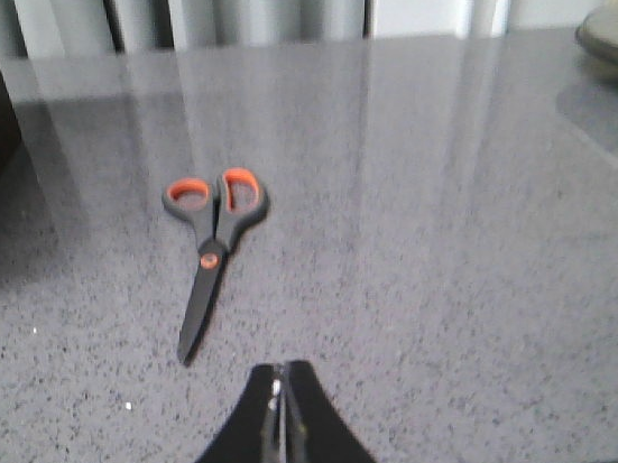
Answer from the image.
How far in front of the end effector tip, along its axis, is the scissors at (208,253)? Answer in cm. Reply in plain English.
The scissors at (208,253) lies ahead of the gripper tips, along the gripper axis, by 23.7 centimetres.

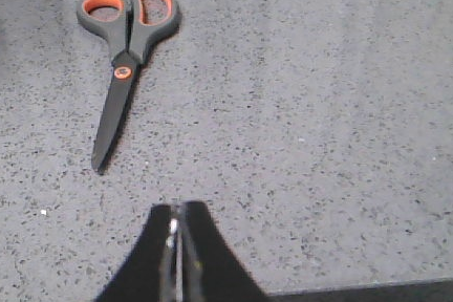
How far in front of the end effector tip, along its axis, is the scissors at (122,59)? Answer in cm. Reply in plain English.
The scissors at (122,59) lies ahead of the gripper tips, along the gripper axis, by 23.7 centimetres.

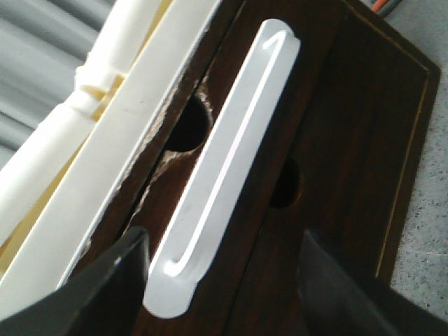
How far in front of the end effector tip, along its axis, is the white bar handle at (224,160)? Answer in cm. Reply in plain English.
The white bar handle at (224,160) lies ahead of the gripper tips, along the gripper axis, by 8.8 centimetres.

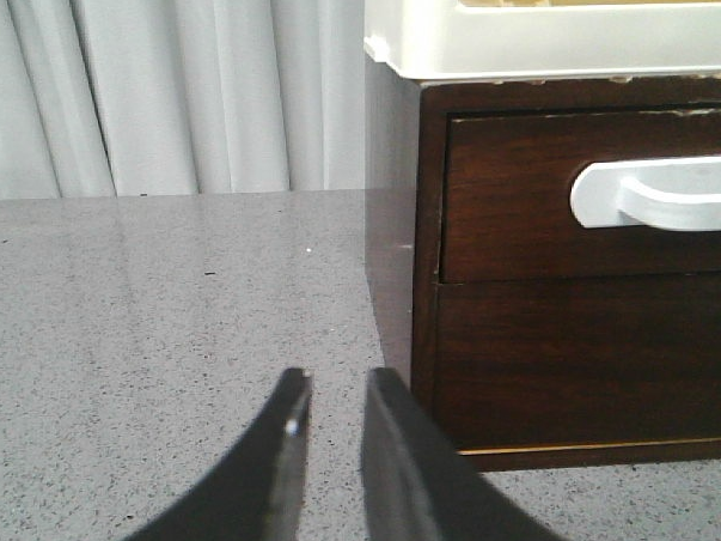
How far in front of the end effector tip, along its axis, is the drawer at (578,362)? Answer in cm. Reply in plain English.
The drawer at (578,362) lies ahead of the gripper tips, along the gripper axis, by 15.9 centimetres.

